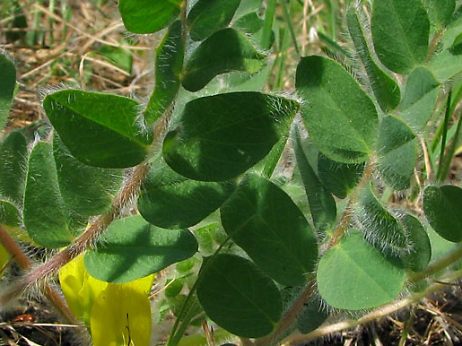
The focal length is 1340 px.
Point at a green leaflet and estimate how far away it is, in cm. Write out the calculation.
Pixel: (226, 134)
Edges: (164, 160), (298, 105)
Span in pixels = sqrt((298 - 164)^2 + (160 - 105)^2) = 145 px
True span: about 2.0 cm
Distance from the camera = focal length * true span / span in pixels = 1340 * 2.0 / 145 = 18.5 cm
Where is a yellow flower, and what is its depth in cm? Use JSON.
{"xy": [110, 313], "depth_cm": 22.4}
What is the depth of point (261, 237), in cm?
20.2
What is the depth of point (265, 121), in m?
0.185
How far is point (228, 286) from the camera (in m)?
0.208
